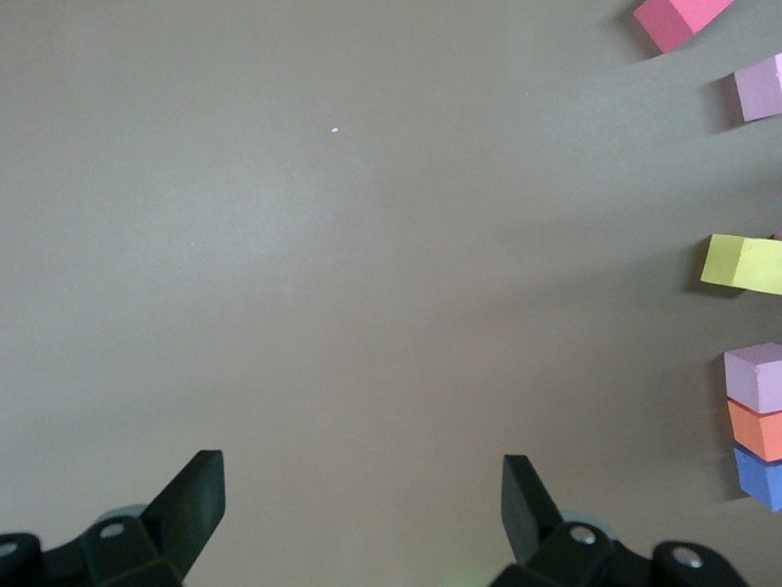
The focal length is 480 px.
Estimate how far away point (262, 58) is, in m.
0.57
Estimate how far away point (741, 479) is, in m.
0.63
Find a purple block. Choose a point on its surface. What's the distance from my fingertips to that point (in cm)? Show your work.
Where the fingertips would meet: at (364, 478), depth ≈ 16.4 cm
Purple block: at (753, 367), depth ≈ 56.5 cm
Forward = object depth − fingertip depth = 56.5 − 16.4 = 40.1 cm
Right of the fingertips ≈ 44.2 cm
Down from the fingertips ≈ 2.0 cm
Distance = √(forward² + right² + down²) = √(40.1² + 44.2² + 2.0²) = 59.7 cm
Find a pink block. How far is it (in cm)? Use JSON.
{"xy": [759, 84], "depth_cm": 52.3}
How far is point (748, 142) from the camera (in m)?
0.56
